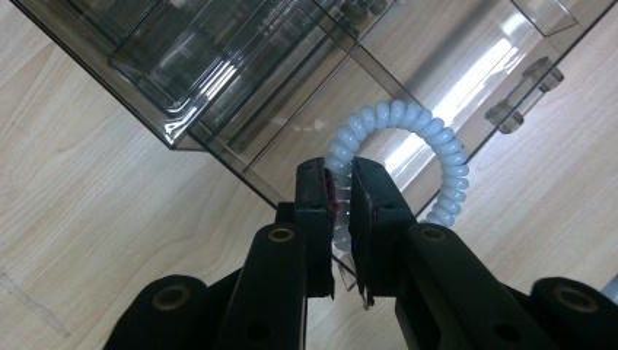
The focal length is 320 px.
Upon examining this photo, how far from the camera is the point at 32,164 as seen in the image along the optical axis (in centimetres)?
22.3

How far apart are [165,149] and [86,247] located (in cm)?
9.2

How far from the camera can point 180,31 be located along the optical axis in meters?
0.214

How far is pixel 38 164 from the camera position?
0.223m

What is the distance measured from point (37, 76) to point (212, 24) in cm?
12.8

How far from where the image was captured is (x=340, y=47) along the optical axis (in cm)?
21.7

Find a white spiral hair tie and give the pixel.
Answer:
[429, 155]

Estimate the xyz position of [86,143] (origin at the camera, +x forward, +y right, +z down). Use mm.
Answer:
(222, -157, -22)

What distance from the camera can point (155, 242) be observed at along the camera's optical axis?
22.6 centimetres

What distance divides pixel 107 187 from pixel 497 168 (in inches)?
10.92

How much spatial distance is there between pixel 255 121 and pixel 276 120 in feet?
0.047

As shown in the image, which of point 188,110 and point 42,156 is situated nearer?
point 188,110

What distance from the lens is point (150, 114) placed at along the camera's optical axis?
11.6 centimetres

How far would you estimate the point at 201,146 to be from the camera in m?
0.131

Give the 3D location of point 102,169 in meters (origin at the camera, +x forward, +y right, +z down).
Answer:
(0.223, -0.147, -0.004)

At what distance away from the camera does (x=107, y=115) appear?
221 mm

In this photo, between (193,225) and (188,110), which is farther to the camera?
(193,225)
